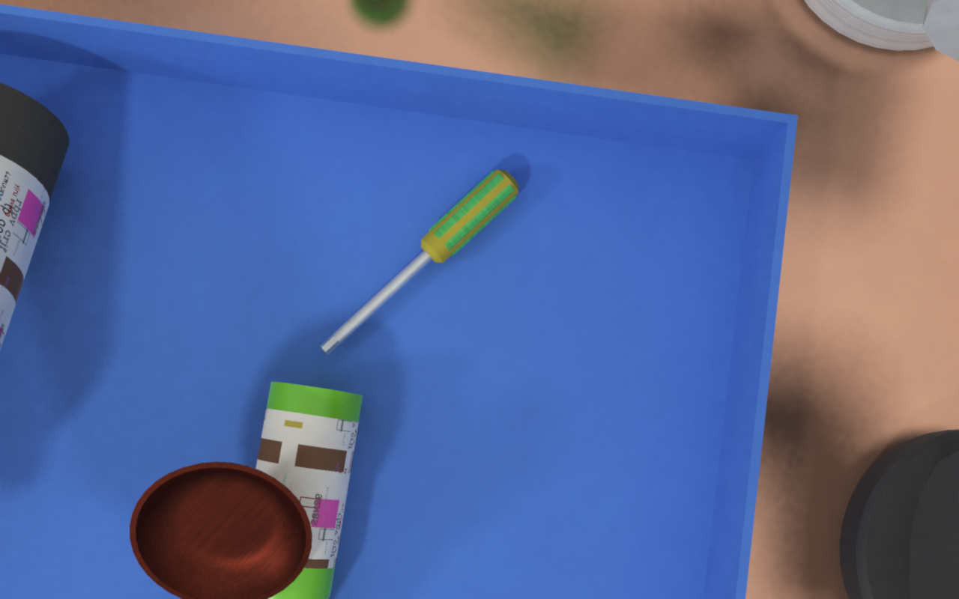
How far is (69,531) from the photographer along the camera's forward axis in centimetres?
59.8

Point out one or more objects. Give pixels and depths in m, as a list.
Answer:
- bowl (220, 532): 0.537 m

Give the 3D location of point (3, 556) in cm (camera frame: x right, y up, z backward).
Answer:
(-27.4, -14.8, -59.6)

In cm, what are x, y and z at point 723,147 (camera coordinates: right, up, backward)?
(14.4, 9.0, -61.3)

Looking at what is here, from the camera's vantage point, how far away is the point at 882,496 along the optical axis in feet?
1.860

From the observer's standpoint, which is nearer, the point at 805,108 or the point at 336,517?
the point at 336,517

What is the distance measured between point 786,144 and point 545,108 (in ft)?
0.440

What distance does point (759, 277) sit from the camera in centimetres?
56.9

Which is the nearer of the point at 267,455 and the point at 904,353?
the point at 267,455

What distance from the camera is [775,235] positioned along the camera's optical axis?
0.548 meters

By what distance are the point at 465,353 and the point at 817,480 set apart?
0.714 ft

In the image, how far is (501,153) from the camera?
0.628m

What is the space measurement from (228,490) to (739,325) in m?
0.299

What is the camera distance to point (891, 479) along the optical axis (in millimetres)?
569

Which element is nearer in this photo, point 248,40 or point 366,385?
point 248,40

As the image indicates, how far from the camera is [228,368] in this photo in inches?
24.04

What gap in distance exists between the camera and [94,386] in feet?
2.000

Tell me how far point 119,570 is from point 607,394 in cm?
29.9
